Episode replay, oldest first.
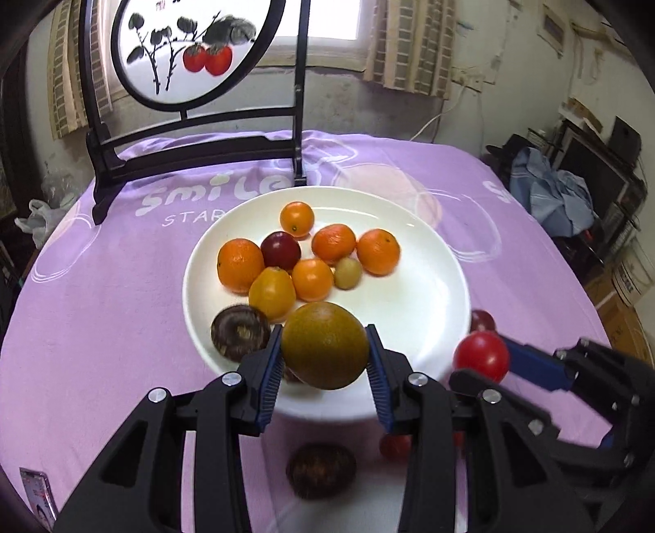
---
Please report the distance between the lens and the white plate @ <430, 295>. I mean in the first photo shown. 23.0 centimeters
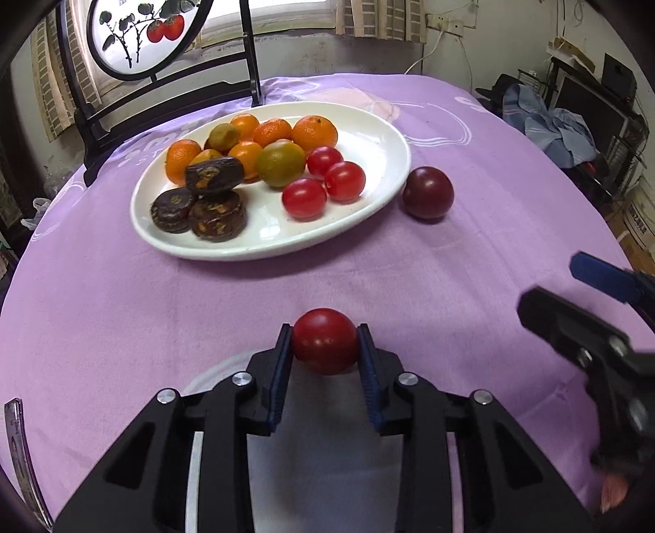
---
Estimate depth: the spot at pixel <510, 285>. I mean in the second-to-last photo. 25.1 centimeters
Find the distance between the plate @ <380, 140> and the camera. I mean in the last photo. 22.3 centimeters
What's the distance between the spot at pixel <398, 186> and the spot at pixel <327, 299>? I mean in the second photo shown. 8.5 centimeters
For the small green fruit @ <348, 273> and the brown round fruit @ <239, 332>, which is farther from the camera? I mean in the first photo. the small green fruit
